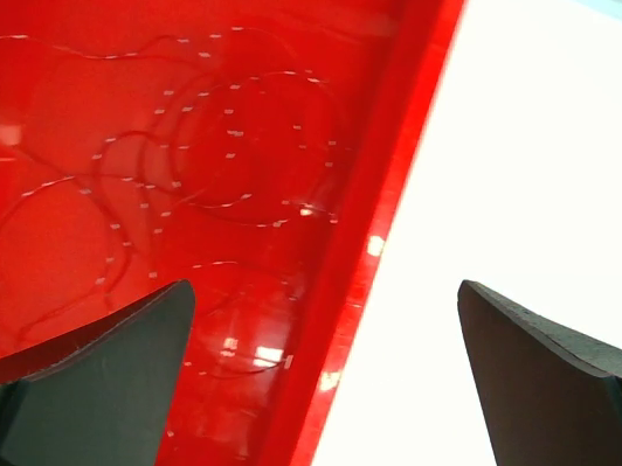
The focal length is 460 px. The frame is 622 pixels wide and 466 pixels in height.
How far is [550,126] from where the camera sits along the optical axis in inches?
12.64

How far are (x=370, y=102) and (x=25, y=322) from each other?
0.912 feet

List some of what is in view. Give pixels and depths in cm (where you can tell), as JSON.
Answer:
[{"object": "red tray", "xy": [403, 151], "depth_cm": 24.2}, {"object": "thin red cable", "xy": [230, 155]}]

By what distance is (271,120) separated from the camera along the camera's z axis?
0.308 m

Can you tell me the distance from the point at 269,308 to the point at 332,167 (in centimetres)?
10.8

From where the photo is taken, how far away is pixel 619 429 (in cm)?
6.5

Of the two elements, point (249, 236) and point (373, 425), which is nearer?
point (249, 236)

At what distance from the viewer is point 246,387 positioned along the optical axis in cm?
33.0

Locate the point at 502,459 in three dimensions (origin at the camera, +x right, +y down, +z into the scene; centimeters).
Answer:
(4.8, 5.7, 11.1)

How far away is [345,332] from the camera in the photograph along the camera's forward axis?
0.253m

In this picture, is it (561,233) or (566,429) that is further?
(561,233)

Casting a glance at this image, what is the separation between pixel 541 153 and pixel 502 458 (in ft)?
0.880

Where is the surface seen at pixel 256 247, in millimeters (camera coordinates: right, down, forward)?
(-37, 10, 317)

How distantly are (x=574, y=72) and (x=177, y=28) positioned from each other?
0.901ft

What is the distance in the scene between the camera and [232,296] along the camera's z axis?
321 millimetres

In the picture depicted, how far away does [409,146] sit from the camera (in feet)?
0.796

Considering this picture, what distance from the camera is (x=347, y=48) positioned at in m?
0.304
